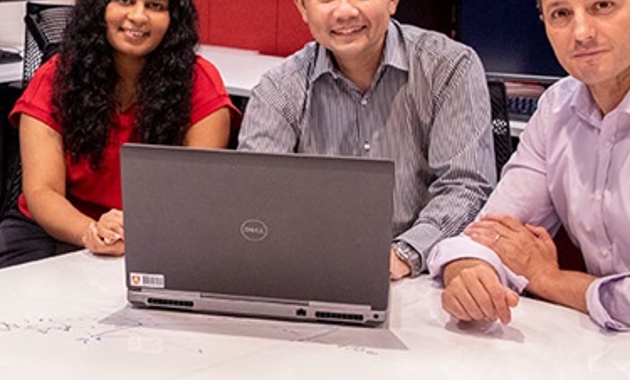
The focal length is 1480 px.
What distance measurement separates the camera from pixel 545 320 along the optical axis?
2.55 meters

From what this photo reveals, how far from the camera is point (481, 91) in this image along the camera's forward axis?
3180 mm

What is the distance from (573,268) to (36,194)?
119cm

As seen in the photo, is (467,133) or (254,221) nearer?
(254,221)

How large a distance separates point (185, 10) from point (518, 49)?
1555 millimetres

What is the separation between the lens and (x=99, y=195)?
3.44m

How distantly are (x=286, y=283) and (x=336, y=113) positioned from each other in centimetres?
79

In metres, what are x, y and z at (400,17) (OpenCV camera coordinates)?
(0.27, -0.55, 4.71)

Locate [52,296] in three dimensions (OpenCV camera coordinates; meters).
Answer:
(-0.46, 0.19, 2.60)

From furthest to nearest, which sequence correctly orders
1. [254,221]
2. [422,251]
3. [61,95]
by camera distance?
[61,95] → [422,251] → [254,221]

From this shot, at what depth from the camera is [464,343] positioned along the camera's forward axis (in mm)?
2416

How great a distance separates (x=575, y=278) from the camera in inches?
103

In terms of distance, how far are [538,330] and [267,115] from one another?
0.91 meters

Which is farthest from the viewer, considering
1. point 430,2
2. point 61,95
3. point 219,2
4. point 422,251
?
point 219,2

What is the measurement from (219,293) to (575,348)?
59 cm

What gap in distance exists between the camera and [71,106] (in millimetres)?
3345

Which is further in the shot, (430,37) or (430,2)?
(430,2)

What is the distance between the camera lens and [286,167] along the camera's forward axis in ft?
7.76

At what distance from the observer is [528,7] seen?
4.64 m

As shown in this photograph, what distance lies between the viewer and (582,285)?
2.58m

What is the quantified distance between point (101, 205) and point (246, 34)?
8.20 feet

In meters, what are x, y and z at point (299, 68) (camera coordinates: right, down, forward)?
(-0.03, -0.26, 3.20)

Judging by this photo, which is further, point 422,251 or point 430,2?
point 430,2
